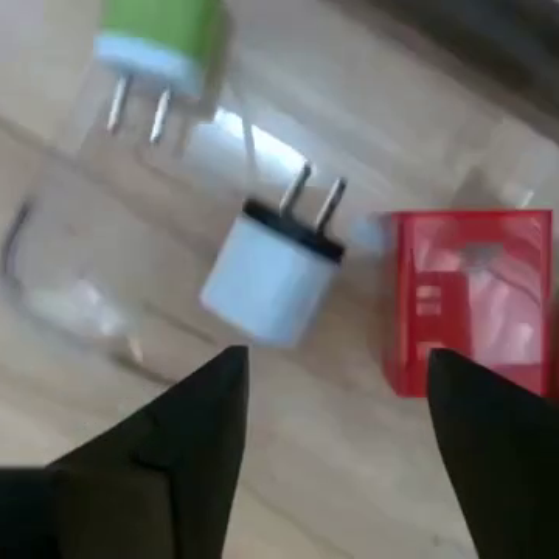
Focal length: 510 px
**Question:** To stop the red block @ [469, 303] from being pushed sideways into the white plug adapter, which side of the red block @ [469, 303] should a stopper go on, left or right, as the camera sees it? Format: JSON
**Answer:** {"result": "left"}

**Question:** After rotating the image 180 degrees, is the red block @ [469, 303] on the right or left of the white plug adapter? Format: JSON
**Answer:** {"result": "left"}

